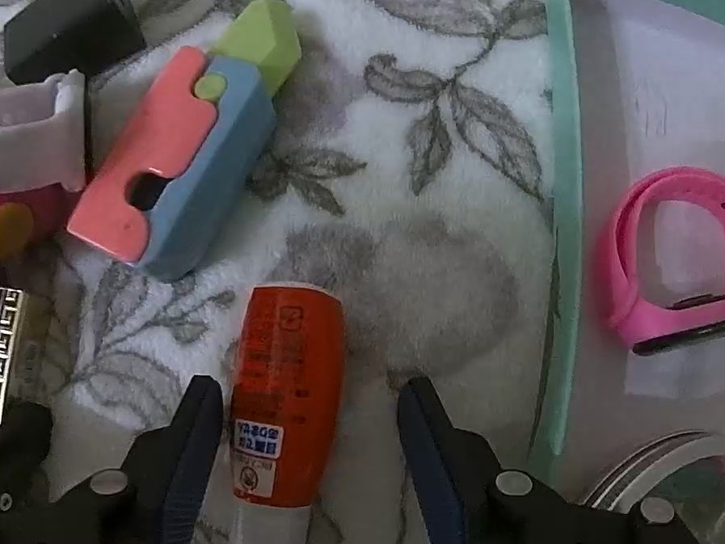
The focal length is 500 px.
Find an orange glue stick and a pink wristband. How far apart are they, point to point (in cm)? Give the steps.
Orange glue stick: pixel (286, 394), depth ≈ 10.9 cm
Pink wristband: pixel (645, 325), depth ≈ 10.0 cm
Offset in the image plane ≈ 8.8 cm
Depth offset = 10.9 - 10.0 = 0.9 cm
Straight-line distance = √(offset in the image plane² + depth offset²) = √(8.8² + 0.9²) = 8.8 cm
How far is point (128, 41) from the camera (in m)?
0.17
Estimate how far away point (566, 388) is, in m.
0.09
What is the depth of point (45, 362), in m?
0.14
